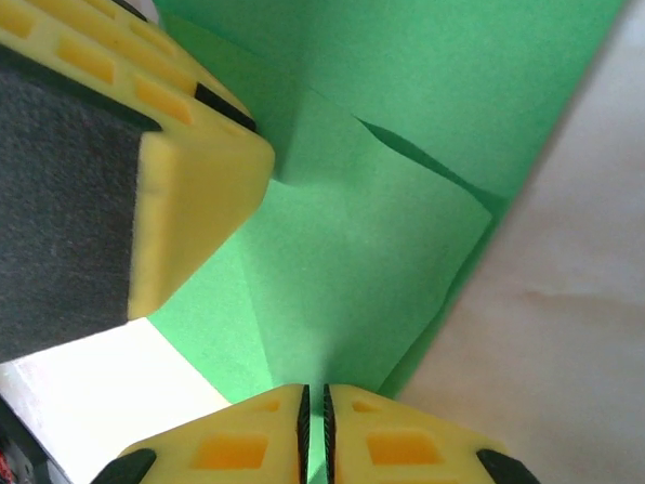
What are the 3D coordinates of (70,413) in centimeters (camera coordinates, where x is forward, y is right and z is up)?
(23.9, -14.5, -9.8)

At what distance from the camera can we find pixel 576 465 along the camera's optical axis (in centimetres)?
7.7

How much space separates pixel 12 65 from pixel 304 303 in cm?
7.4

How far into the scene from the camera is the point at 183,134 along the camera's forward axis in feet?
0.200

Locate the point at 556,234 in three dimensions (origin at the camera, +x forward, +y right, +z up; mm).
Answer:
(69, 38, 1)

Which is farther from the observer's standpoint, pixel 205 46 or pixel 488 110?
pixel 205 46

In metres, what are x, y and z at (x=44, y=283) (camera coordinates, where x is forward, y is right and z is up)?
(0.060, -0.040, -0.006)

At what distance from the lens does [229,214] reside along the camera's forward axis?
82 millimetres

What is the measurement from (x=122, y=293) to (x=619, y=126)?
0.078m

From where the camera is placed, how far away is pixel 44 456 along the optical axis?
0.304 meters

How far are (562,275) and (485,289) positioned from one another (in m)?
0.013

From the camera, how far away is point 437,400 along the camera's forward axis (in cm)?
9.1

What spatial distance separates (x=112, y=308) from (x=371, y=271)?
0.050 meters

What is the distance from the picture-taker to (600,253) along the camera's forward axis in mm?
66

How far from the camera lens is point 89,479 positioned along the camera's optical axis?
25.3cm

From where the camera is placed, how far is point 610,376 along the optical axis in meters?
0.070

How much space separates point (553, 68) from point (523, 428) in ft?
0.209

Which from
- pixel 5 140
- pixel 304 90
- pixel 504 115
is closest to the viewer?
pixel 5 140

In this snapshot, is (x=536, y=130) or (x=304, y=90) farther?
(x=304, y=90)

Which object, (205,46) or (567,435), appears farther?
(205,46)

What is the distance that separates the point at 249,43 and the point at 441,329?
74 mm

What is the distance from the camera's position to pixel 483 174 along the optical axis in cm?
7.3

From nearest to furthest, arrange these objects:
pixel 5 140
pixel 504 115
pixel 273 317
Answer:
1. pixel 5 140
2. pixel 504 115
3. pixel 273 317
